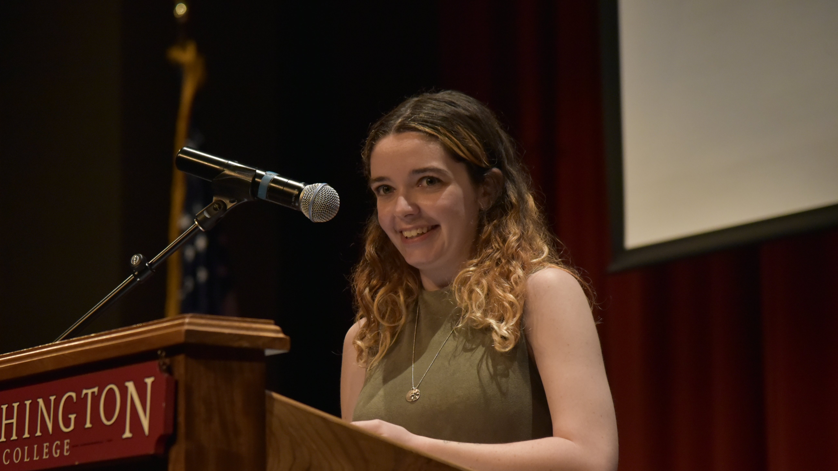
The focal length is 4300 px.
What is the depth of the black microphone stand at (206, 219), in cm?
485.5
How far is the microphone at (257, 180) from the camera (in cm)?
483.2
